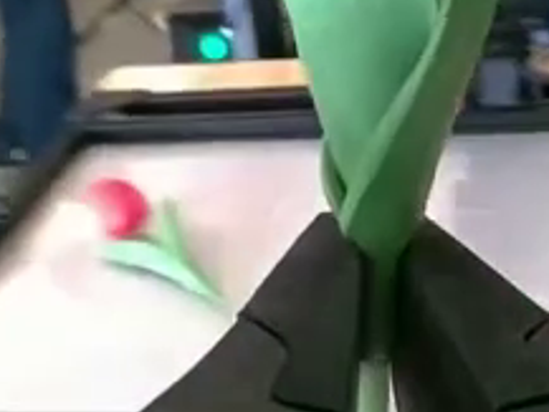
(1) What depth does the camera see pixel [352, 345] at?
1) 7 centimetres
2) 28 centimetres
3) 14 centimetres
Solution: 1) 7 centimetres
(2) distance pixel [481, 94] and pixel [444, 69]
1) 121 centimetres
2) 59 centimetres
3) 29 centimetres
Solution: 2) 59 centimetres
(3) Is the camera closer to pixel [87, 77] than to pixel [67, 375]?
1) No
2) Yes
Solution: 1) No
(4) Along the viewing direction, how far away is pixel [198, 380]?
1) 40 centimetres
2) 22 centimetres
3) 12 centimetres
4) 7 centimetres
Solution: 4) 7 centimetres
